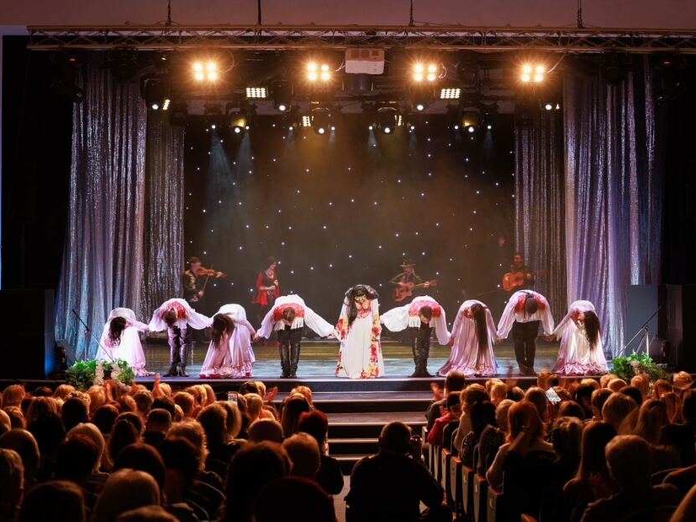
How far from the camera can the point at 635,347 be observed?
42.9ft

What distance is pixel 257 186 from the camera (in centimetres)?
1751

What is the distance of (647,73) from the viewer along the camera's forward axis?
43.5 ft

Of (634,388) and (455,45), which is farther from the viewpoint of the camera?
(455,45)

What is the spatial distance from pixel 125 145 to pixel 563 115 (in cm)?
814

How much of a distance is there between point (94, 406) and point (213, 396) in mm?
928

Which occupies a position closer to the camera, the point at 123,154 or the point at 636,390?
the point at 636,390

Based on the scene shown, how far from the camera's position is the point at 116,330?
39.6 ft

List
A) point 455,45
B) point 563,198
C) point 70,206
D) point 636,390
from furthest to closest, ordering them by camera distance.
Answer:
point 563,198
point 70,206
point 455,45
point 636,390

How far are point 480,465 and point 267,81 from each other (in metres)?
8.17

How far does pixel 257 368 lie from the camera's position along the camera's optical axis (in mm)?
12969

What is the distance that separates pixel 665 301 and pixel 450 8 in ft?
17.3

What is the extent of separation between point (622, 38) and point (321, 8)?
4489mm

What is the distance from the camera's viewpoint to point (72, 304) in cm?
1330

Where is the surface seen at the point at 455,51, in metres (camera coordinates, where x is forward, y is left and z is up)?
(11.40, -1.48, 2.88)

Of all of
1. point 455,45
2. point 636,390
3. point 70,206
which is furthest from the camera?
point 70,206

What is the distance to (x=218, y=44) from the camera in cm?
1094

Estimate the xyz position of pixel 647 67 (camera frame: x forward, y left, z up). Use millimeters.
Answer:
(13270, -4803, 3098)

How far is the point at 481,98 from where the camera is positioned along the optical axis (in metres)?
13.1

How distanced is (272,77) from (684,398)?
8.66m

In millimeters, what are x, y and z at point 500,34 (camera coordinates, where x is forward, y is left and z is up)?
(11225, -2064, 3067)

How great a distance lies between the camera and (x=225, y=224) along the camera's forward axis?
57.2 ft

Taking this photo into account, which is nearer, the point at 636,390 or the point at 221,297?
the point at 636,390
